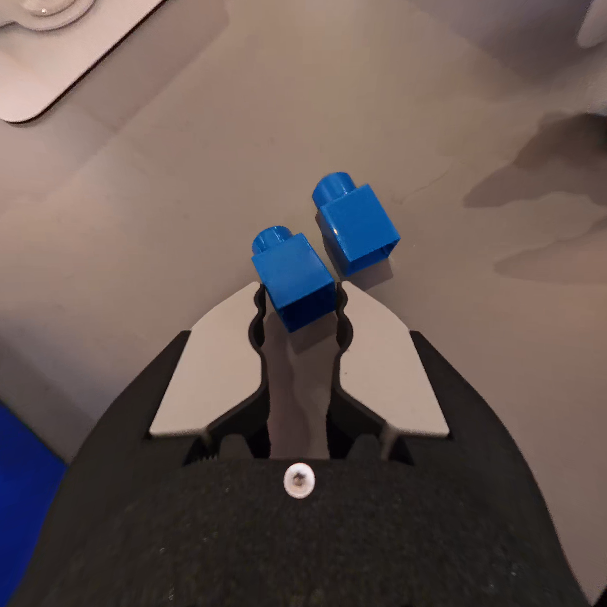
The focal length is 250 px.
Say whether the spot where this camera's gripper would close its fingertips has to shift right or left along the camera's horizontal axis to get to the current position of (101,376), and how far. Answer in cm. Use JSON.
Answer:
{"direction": "left", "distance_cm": 13.5}

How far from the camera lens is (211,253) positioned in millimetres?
180

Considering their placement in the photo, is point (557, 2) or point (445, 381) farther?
point (557, 2)

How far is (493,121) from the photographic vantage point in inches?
7.02

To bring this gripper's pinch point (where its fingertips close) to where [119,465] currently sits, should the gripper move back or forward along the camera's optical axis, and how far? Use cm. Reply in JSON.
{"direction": "back", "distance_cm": 8.8}

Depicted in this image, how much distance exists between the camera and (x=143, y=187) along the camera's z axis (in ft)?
0.635

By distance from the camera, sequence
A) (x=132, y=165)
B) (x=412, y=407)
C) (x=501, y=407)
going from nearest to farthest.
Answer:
(x=412, y=407) < (x=501, y=407) < (x=132, y=165)

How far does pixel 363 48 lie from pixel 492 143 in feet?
0.403

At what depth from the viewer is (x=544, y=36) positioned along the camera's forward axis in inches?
7.32

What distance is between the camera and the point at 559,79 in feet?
0.588

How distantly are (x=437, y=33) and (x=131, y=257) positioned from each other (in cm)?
28.5

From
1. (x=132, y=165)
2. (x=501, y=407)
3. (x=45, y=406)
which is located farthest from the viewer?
(x=132, y=165)

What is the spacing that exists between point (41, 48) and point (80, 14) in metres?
0.045

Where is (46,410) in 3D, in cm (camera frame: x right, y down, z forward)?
(-17.1, 7.2, 17.0)

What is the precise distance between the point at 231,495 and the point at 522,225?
0.212 m

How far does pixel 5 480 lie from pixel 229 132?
250mm

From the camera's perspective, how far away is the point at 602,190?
16.4 centimetres

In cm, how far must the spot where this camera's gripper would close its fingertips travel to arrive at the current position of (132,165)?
17.2

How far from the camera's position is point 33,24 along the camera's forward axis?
219 mm

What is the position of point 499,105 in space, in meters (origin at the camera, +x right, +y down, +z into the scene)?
(0.138, -0.140, 0.180)

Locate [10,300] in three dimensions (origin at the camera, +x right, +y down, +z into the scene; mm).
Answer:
(-215, -2, 186)

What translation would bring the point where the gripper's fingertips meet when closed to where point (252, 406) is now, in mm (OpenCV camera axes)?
(-13, 37, -75)

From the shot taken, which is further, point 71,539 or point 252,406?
point 252,406

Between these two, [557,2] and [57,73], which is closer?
[557,2]

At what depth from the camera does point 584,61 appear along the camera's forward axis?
0.180m

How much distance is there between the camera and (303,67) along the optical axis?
20.0 cm

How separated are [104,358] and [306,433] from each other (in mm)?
144
